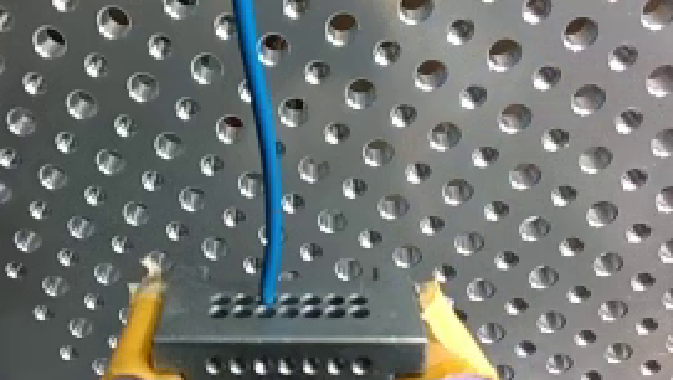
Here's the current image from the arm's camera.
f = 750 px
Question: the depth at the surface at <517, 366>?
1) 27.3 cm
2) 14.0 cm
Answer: 1)

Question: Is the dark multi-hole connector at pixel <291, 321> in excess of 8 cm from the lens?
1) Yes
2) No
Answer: 1)

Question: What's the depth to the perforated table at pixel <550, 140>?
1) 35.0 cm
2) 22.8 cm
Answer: 2)

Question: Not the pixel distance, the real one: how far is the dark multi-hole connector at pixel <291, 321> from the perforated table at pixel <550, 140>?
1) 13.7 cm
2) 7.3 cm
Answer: 1)

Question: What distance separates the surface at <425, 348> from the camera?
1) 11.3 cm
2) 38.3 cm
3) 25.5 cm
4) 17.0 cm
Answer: 1)

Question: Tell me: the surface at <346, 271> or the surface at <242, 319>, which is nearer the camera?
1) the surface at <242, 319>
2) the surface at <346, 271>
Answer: 1)

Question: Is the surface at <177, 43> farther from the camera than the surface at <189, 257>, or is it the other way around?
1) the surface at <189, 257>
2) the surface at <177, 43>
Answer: 1)

